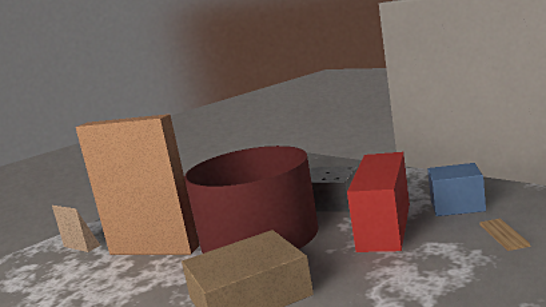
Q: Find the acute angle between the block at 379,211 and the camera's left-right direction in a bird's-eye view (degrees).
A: 73
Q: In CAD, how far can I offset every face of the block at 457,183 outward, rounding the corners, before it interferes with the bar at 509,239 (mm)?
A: 30
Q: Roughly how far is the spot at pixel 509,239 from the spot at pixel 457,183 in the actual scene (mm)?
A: 94
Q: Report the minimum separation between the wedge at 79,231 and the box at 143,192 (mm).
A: 33
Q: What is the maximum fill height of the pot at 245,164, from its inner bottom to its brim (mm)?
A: 83
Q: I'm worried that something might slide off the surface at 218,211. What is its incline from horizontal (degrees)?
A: 90
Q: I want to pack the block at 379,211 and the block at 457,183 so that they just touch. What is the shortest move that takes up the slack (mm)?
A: 26
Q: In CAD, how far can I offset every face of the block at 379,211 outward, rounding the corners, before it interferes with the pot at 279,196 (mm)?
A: 53
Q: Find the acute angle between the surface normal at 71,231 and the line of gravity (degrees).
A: 90
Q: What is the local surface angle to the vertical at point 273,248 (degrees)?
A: 90
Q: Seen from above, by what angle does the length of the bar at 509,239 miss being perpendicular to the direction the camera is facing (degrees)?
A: 87
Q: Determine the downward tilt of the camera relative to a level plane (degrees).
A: 15
